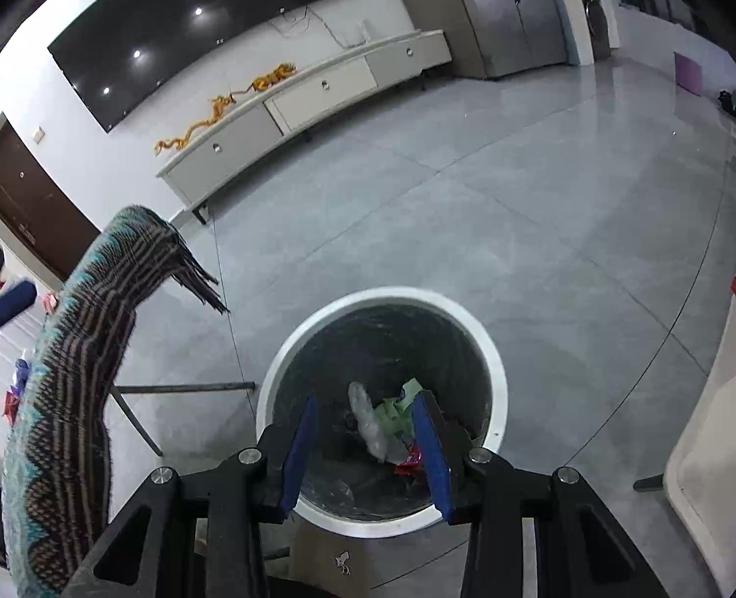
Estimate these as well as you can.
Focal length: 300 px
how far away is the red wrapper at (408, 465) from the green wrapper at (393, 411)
8.1 cm
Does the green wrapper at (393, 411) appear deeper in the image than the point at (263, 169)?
no
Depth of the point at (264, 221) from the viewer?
113.0 cm
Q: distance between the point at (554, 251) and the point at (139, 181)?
198.7 cm
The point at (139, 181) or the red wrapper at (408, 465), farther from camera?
the point at (139, 181)
